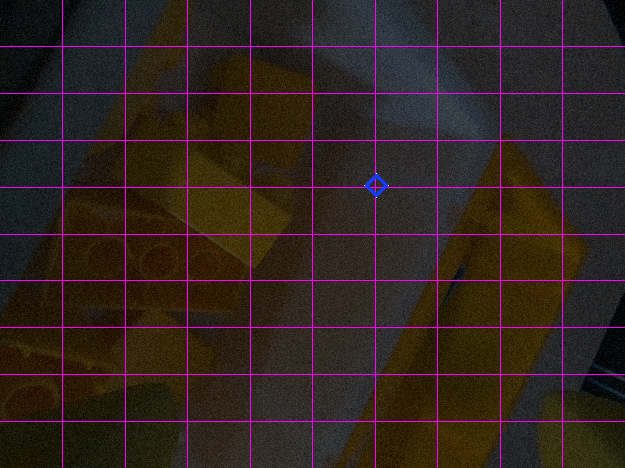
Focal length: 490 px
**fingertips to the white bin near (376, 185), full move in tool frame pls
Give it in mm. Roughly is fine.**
right 7 mm, then up 6 mm, then forward 103 mm

